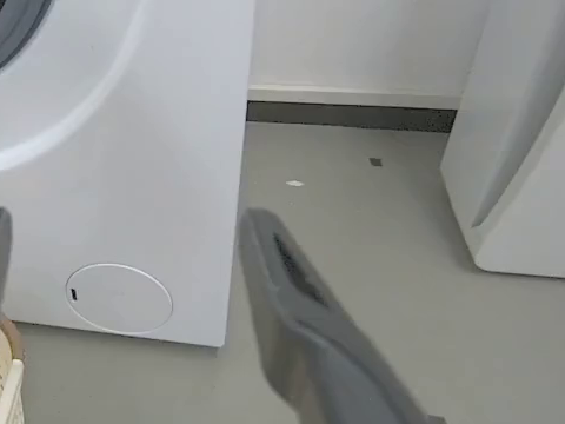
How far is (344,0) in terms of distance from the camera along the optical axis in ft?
2.999

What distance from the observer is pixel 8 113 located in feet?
1.508

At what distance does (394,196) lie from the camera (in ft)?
3.054

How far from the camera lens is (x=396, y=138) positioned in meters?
1.049

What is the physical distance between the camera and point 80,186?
0.490 meters

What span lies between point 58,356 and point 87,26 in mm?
392

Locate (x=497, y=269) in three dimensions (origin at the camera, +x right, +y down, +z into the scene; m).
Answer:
(0.253, 0.069, 0.810)

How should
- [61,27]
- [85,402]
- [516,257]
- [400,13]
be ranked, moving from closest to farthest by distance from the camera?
[61,27] → [85,402] → [516,257] → [400,13]

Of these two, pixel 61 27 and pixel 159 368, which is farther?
pixel 159 368

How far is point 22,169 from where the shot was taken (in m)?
0.476

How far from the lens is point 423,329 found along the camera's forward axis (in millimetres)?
743

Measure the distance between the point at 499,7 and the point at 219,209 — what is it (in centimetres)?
44.9

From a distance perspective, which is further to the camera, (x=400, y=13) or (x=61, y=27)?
(x=400, y=13)

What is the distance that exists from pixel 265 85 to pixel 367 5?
19.4 cm

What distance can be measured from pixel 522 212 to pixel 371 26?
14.54 inches

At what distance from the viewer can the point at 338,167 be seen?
3.184 feet

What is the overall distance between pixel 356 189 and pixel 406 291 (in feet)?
0.673

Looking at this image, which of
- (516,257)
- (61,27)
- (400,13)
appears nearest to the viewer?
(61,27)

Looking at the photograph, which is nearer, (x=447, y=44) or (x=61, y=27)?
(x=61, y=27)

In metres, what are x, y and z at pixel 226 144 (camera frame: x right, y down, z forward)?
(-0.043, -0.054, 0.466)

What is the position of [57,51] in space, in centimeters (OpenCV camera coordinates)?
(-17.2, -12.7, 42.6)

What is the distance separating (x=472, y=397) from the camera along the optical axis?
26.72 inches
